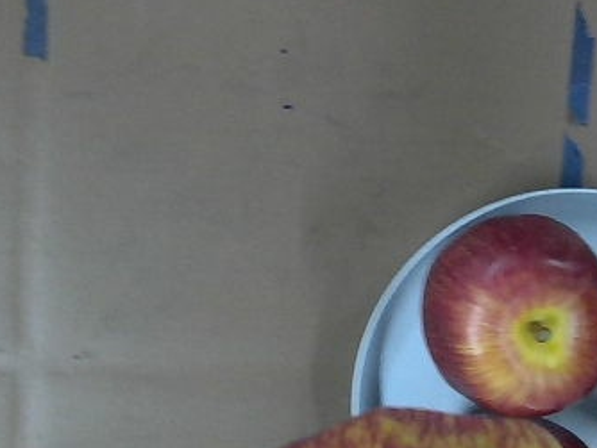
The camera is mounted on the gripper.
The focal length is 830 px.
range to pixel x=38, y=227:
14.3 inches
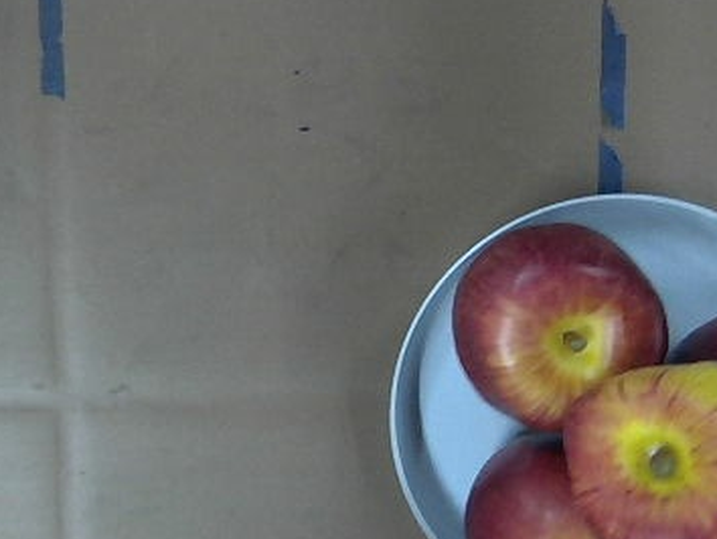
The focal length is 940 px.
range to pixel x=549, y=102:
15.6 inches
